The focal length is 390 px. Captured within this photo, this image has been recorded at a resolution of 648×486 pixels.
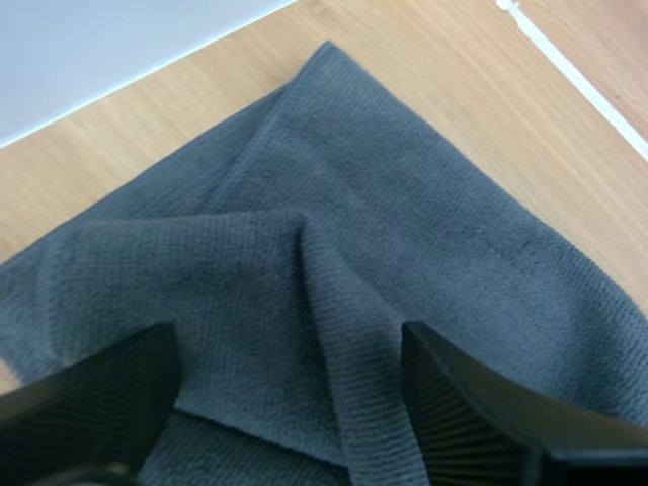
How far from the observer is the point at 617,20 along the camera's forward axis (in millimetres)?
264

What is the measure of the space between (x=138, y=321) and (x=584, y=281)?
17.5 cm

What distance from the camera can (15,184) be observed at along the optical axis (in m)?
0.142

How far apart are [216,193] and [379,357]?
8.1 centimetres

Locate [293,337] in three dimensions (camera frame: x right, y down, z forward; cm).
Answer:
(-1.2, 3.2, 12.9)

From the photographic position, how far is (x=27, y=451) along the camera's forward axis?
0.204ft

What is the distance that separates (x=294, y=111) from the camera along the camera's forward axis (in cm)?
16.5

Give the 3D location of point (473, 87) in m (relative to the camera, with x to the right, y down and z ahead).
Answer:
(0.078, -0.083, 0.214)

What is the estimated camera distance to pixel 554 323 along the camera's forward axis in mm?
169

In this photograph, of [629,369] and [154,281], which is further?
[629,369]

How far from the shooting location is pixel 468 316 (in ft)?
0.541

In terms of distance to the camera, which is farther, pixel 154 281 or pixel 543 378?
pixel 543 378

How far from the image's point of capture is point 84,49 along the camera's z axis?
0.527 feet

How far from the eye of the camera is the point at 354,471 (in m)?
0.113

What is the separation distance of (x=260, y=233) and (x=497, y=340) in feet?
0.352

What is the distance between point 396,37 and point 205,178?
0.133 m

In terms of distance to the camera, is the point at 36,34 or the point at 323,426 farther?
the point at 36,34

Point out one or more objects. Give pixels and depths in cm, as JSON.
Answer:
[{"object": "towel", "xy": [405, 201], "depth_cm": 17.0}]
